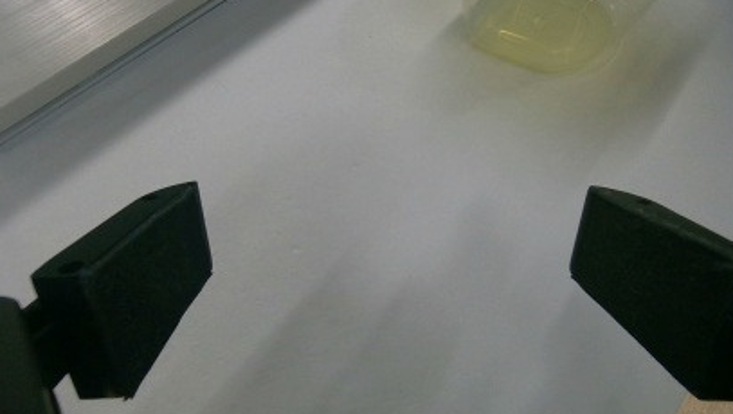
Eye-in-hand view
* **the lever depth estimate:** Not in this picture.
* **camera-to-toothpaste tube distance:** Toothpaste tube not found.
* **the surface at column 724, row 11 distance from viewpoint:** 0.20 metres.
